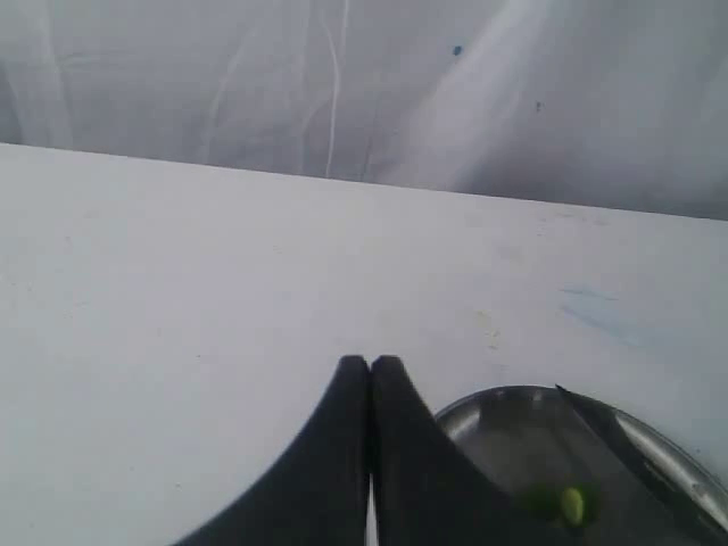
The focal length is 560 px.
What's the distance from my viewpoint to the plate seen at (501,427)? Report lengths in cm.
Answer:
41.7 centimeters
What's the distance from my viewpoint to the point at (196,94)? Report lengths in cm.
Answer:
69.7 centimeters
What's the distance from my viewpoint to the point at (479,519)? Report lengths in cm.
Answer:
6.3 centimeters
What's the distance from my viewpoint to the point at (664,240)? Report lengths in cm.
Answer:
68.7 centimeters
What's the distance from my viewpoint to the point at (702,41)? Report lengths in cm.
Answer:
66.2 centimeters
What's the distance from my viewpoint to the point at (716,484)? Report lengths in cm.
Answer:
39.5 centimeters
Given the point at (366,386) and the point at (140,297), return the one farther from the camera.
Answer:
the point at (140,297)
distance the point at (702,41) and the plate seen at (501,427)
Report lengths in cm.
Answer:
53.6 centimeters
